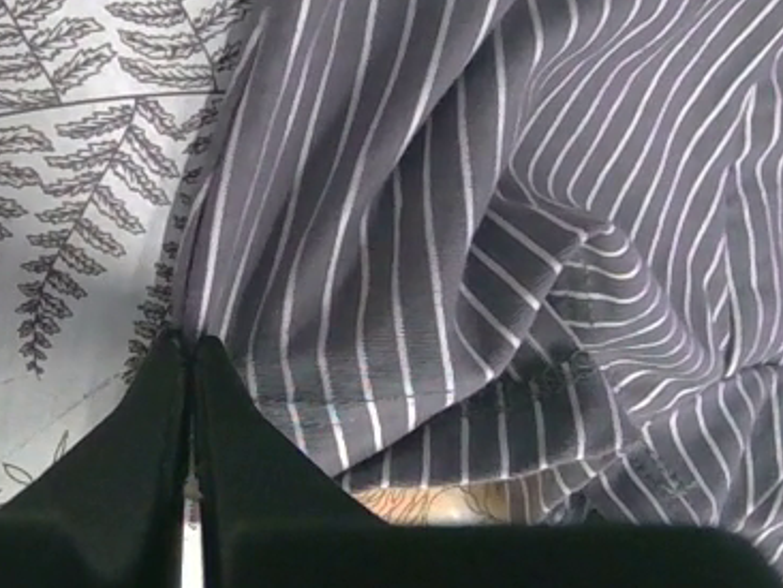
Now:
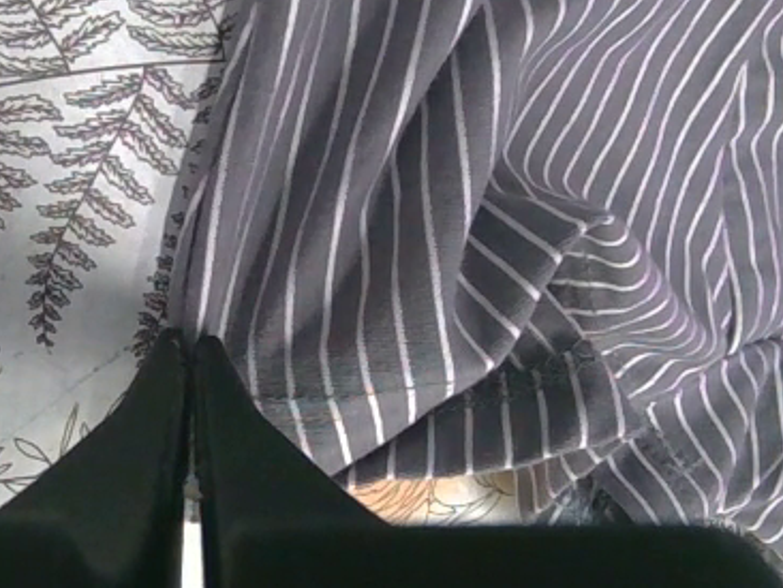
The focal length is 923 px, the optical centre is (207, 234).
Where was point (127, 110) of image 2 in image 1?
[118, 140]
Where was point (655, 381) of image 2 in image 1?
[651, 399]
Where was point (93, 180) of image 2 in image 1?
[83, 210]
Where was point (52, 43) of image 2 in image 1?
[44, 75]
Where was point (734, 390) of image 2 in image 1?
[730, 413]
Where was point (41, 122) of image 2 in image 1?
[32, 153]
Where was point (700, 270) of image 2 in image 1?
[701, 289]
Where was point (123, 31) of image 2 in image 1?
[114, 63]
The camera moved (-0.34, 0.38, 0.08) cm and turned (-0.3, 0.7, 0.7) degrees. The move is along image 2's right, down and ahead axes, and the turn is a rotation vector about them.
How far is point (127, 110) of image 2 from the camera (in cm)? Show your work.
In image 1: (118, 140)
Lens distortion: small
Without the rotation = (118, 140) rotated by (0.3, -0.7, -0.7) degrees = (105, 136)
Parallax in y = 136 - 110 = 26 px
Pixels from centre = 136 - 234 = -98 px
Depth = (focal length · move down - pixels from centre · move ahead) / parallax = (923 · 0.38 - (-98) · 0.08) / 26 = (350.74 - (-7.84)) / 26 = 358.58 / 26 = 13.8 cm
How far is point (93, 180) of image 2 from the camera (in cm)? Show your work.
In image 1: (83, 210)
Lens distortion: small
Without the rotation = (83, 210) rotated by (0.3, -0.7, -0.7) degrees = (71, 207)
Parallax in y = 207 - 180 = 27 px
Pixels from centre = 207 - 234 = -27 px
Depth = (focal length · move down - pixels from centre · move ahead) / parallax = (923 · 0.38 - (-27) · 0.08) / 27 = (350.74 - (-2.16)) / 27 = 352.9 / 27 = 13.1 cm
